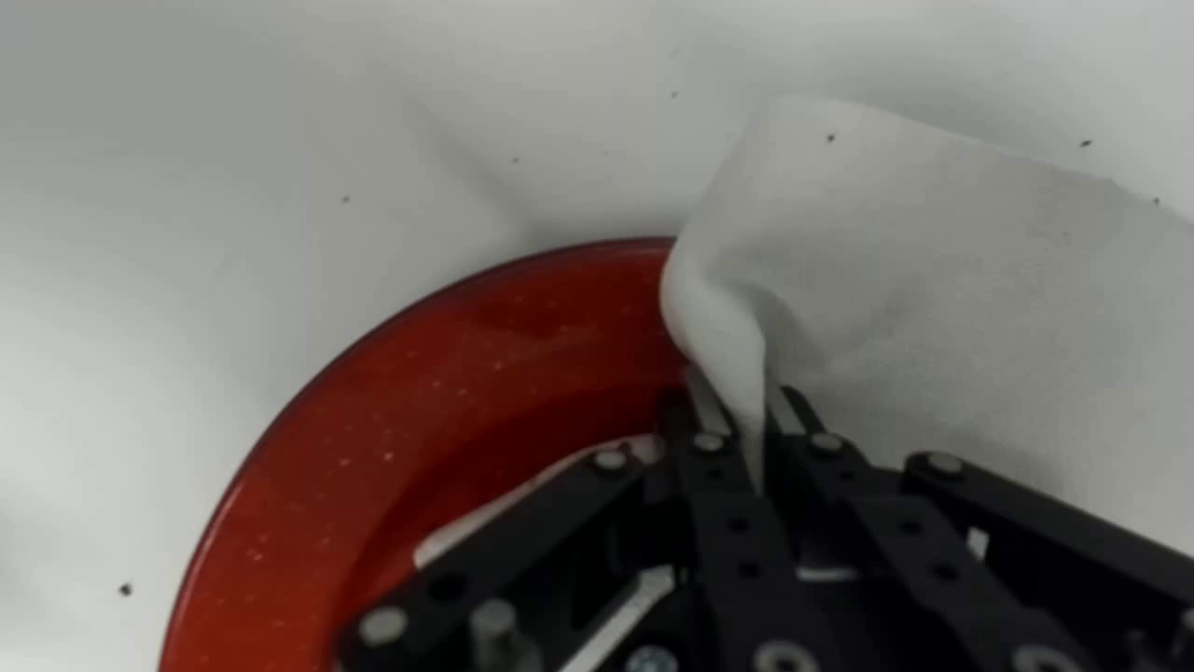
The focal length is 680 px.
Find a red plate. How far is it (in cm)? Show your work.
Pixel: (516, 371)
Endpoints: (342, 356), (460, 514)
Apparent size = √((460 − 342)² + (514 − 356)²) = 197 px
Real size ≈ 5.4 cm
Depth = focal length × real size / apparent size = 680 × 5.4 / 197 = 18.6 cm
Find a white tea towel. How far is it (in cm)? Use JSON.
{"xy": [943, 278], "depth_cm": 16.9}
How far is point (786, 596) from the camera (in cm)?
8.3
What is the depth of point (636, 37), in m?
0.189
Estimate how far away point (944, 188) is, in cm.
16.7
